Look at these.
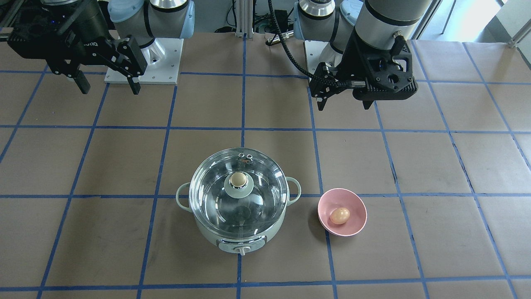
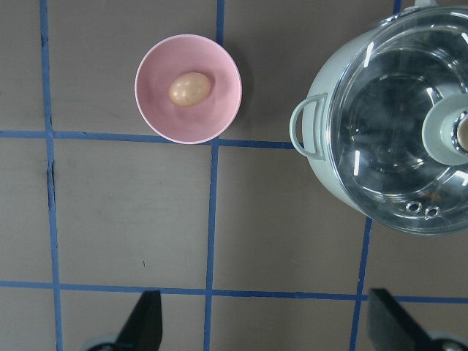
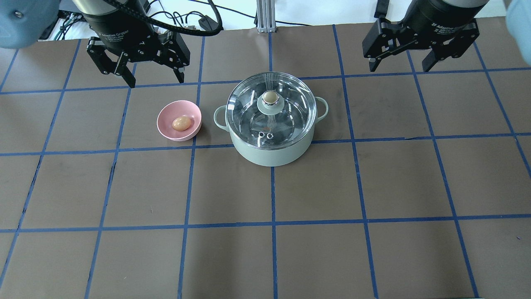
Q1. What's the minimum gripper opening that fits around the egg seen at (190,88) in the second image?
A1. about 5.4 centimetres

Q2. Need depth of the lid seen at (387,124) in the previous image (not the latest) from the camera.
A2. about 43.3 centimetres

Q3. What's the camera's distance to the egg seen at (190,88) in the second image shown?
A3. about 44.3 centimetres

